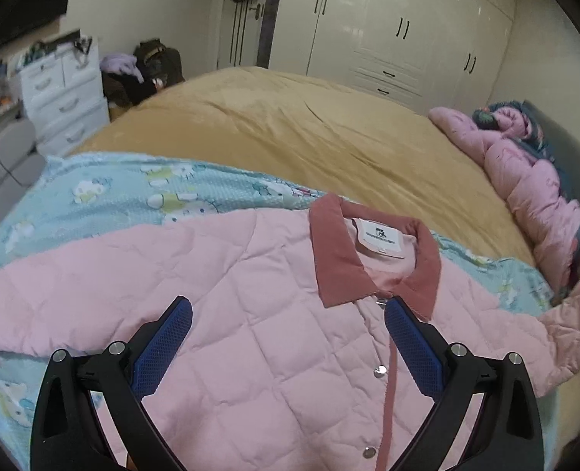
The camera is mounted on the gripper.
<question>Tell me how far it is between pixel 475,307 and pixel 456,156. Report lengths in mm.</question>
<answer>920 millimetres</answer>
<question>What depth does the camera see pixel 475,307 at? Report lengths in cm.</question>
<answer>29.9 centimetres</answer>
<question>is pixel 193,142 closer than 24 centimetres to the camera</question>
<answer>No</answer>
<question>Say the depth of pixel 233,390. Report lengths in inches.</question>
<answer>7.7 inches</answer>
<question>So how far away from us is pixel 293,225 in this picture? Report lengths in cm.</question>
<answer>33.6 centimetres</answer>
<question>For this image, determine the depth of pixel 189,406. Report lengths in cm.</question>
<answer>16.9 centimetres</answer>
